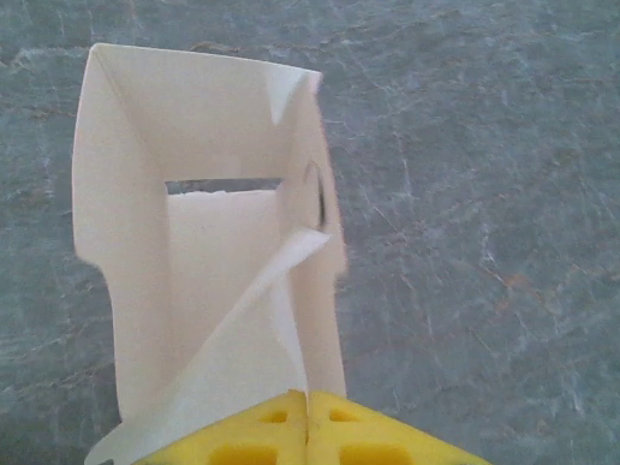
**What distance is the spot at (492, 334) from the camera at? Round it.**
~27 cm

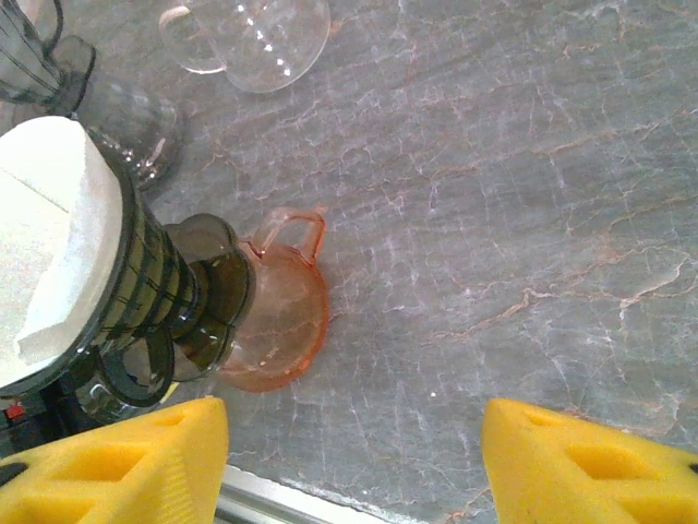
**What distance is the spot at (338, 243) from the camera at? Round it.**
~31 cm

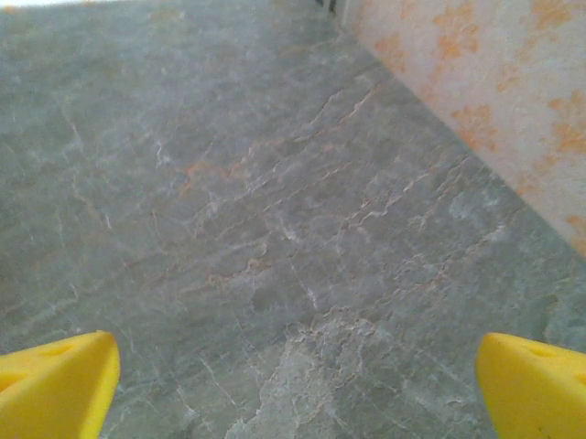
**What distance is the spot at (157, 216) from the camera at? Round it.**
~21 cm

